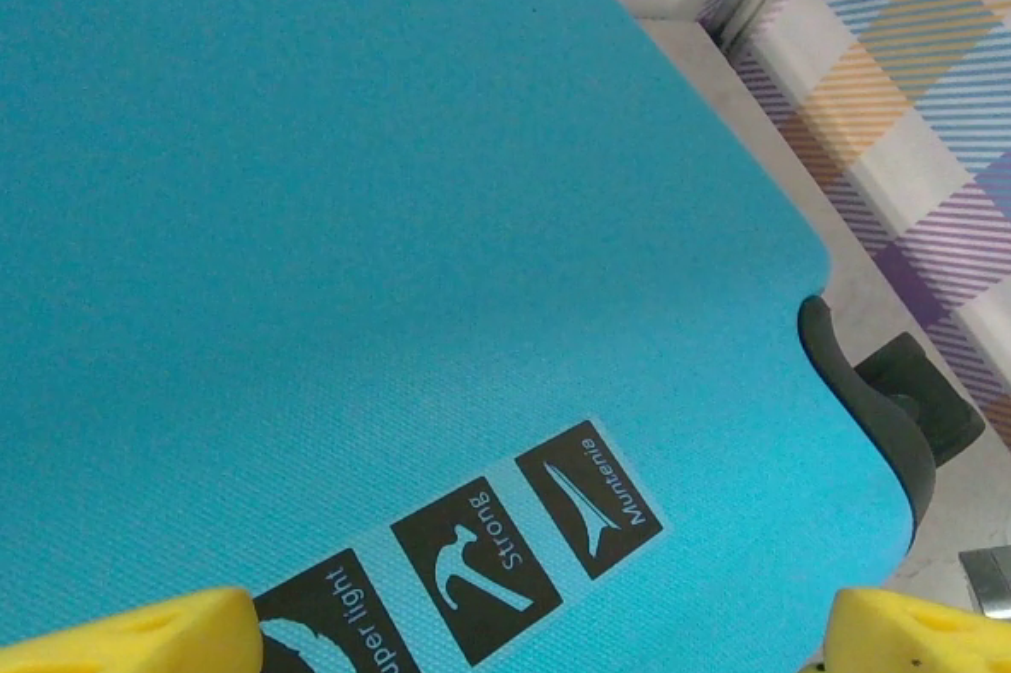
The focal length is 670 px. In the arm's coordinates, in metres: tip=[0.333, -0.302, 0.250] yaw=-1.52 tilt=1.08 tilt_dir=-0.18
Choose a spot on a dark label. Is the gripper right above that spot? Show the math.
Dark label: at (487, 585)
Spot straight below the gripper: (483, 659)
Error right in the picture ≈ 0.001 m
Error up in the picture ≈ 0.012 m
Picture right, in the arm's axes = (cos(yaw), sin(yaw)) = (cos(-1.52), sin(-1.52)) = (0.051, -0.999)
Picture up, in the arm's axes = (-sin(yaw), cos(yaw)) = (0.999, 0.051)
Move = error right × picture right + error up × picture up = 0.001 × (0.051, -0.999) + 0.012 × (0.999, 0.051) = (0.012, 0.000) m
Target = tip + move = (0.333, -0.302) + (0.012, 0.000) = (0.345, -0.302) m
Distance to move = √(0.012² + 0.000²) = 0.012 m
Lined up (within 0.02 m)? 0.012 < 0.02, so yes
